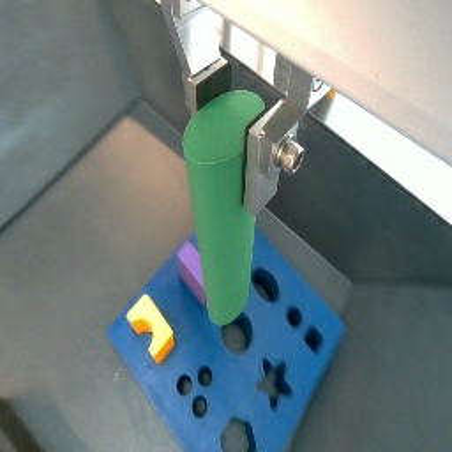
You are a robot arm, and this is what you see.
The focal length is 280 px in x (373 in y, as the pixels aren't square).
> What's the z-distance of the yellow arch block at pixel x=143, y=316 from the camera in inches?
Approx. 12.3 inches
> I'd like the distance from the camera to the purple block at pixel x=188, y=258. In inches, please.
Approx. 13.5 inches
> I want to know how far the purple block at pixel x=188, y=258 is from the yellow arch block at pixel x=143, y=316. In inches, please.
Approx. 2.9 inches
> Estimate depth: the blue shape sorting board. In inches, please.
Approx. 13.8 inches
